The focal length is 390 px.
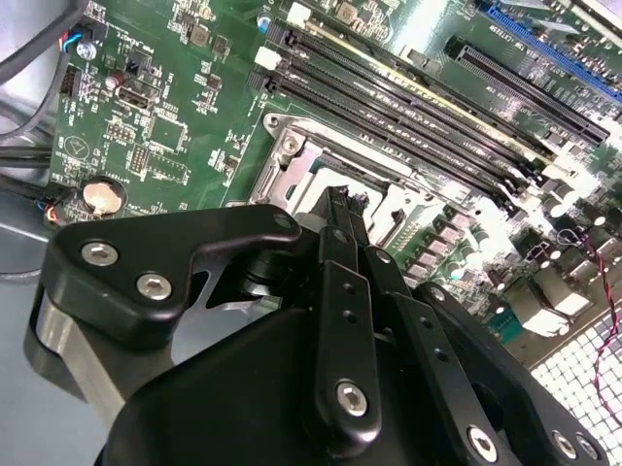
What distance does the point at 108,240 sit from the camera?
7.7cm

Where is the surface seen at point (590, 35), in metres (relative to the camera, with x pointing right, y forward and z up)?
(0.083, 0.112, 0.057)

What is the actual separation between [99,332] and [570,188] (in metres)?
0.23

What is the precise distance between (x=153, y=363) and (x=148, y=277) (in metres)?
0.02

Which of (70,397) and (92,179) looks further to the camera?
(92,179)

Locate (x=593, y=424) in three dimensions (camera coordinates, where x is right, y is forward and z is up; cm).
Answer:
(15.0, 20.1, -10.3)

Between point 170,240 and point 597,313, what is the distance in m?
0.24

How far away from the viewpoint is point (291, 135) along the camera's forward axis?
0.19 metres

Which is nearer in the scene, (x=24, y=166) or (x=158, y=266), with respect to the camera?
(x=158, y=266)

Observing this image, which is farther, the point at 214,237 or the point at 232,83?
the point at 232,83

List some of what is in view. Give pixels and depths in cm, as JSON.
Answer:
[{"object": "cover", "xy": [293, 160], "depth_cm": 19.2}]

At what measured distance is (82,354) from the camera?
69mm

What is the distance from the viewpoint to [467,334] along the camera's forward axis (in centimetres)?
10.7

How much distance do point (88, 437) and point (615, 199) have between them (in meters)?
0.29

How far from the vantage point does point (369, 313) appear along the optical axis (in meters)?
0.09

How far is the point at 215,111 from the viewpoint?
186 millimetres

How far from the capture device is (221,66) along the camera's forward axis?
0.17 meters

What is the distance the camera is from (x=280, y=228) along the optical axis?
0.366ft
